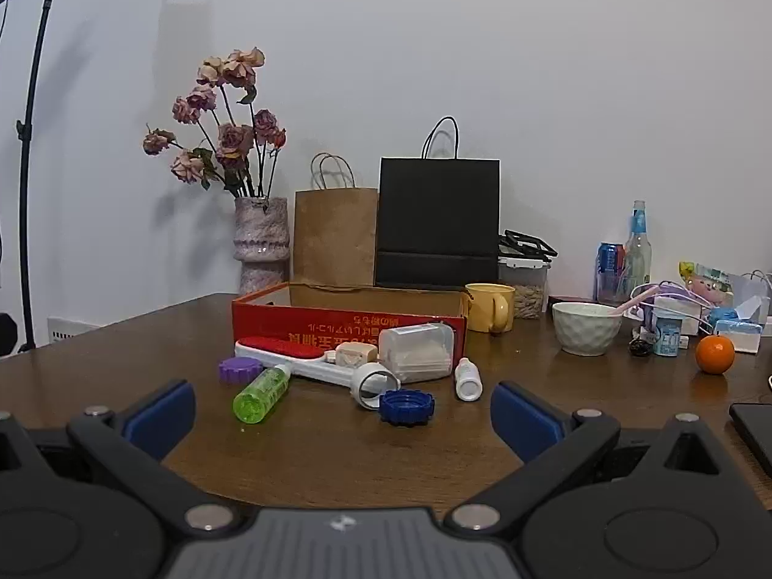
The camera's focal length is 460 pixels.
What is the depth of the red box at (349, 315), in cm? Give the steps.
Actual size ≈ 32.3 cm
Edges: (233, 302), (465, 329)
Apparent size = √((465 − 233)² + (329 − 302)²) = 234 px
Depth = focal length × actual size ÷ apparent size = 460 × 32.3 ÷ 234 = 63.5 cm
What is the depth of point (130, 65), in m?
1.205
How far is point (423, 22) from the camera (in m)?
0.979
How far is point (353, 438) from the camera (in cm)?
39.1
